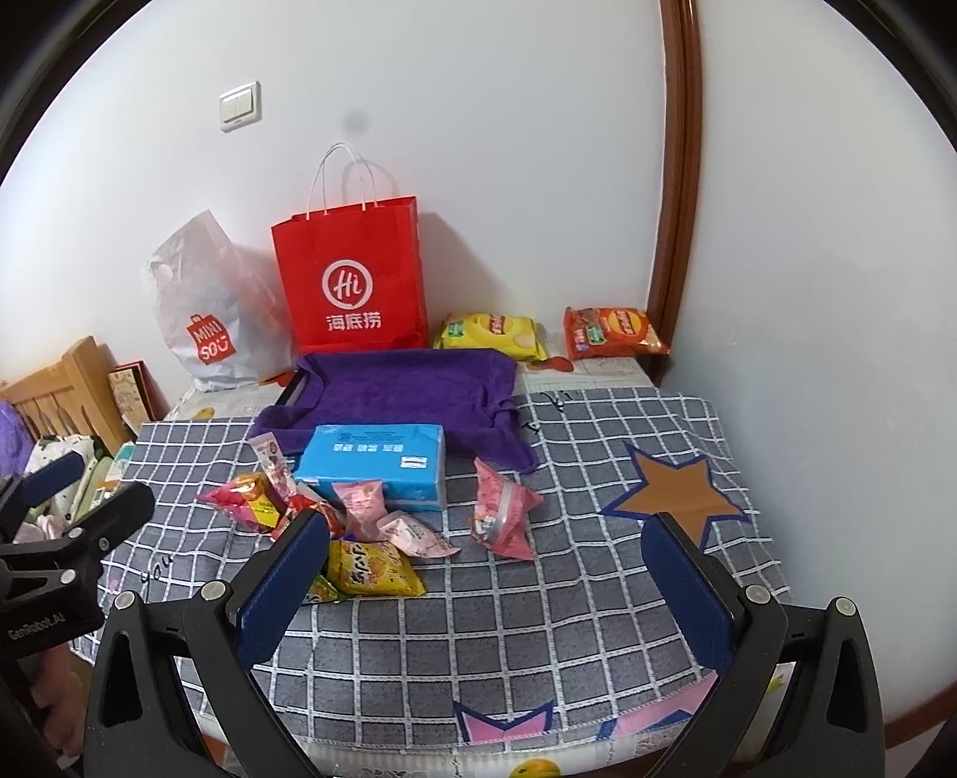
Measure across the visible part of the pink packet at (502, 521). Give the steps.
Physical span ~ 7.4 cm
Edges: (498, 555), (508, 478)
Apparent span = sqrt((508 - 498)**2 + (555 - 478)**2) = 78 px
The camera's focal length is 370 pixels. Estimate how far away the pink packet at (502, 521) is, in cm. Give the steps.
Depth = focal length * physical span / apparent span = 370 * 7.4 / 78 = 35.1 cm
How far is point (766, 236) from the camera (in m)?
0.367
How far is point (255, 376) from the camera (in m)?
0.572
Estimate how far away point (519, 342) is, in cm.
62.2
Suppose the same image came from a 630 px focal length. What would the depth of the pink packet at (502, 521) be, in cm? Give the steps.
Depth = focal length * physical span / apparent span = 630 * 7.4 / 78 = 59.8 cm
